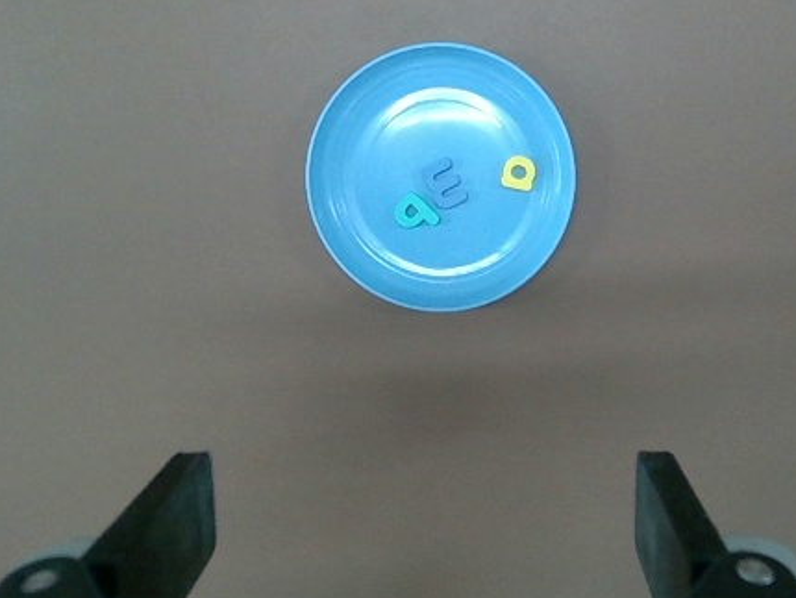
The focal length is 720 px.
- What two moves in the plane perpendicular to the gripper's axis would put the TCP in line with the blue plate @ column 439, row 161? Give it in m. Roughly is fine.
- Left 0.02 metres / up 0.06 metres.
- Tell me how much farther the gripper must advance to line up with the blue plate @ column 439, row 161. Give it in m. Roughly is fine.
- Approx. 0.39 metres.
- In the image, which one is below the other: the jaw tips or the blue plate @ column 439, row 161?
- The jaw tips.
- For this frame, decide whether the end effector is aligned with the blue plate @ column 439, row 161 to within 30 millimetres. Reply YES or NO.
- NO.
